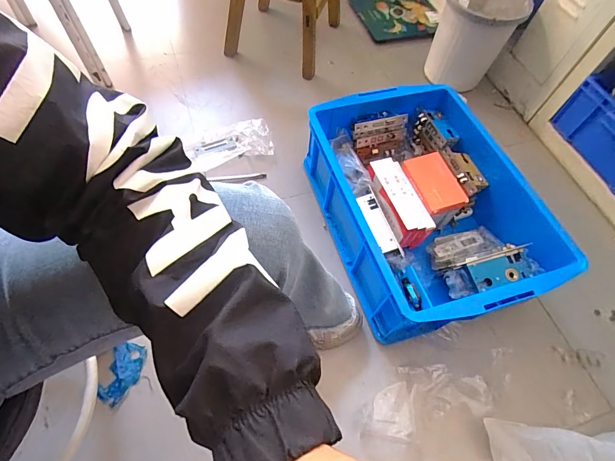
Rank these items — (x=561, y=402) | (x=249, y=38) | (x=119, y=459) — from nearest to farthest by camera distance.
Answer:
(x=119, y=459), (x=561, y=402), (x=249, y=38)

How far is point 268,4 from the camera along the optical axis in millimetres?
1198

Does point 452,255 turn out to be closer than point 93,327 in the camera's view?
No

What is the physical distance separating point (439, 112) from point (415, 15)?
58.9 cm

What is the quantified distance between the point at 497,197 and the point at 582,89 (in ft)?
1.149

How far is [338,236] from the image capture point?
0.810 metres

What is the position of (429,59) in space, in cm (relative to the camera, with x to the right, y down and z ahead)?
(37.7, -53.6, 113.2)

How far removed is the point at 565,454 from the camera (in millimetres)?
580

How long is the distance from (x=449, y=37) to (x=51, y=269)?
1.141 meters

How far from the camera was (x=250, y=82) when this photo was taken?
1.039m

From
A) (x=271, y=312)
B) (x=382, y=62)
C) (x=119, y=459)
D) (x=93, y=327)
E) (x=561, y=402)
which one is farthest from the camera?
(x=382, y=62)

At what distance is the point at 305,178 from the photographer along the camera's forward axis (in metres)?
0.901

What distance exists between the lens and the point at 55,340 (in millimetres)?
323

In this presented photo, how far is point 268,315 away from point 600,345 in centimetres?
83.2

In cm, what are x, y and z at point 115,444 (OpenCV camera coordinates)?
(-32.0, 35.5, 59.0)

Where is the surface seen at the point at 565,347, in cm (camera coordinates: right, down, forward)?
(49.0, 22.2, 72.0)

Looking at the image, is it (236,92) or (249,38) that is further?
(249,38)

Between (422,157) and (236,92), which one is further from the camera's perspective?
(236,92)

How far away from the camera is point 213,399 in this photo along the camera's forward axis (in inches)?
6.30

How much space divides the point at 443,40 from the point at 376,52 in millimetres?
193

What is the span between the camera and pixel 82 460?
569 mm

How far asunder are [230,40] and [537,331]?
106.6 cm

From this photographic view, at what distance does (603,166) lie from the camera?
0.885 m
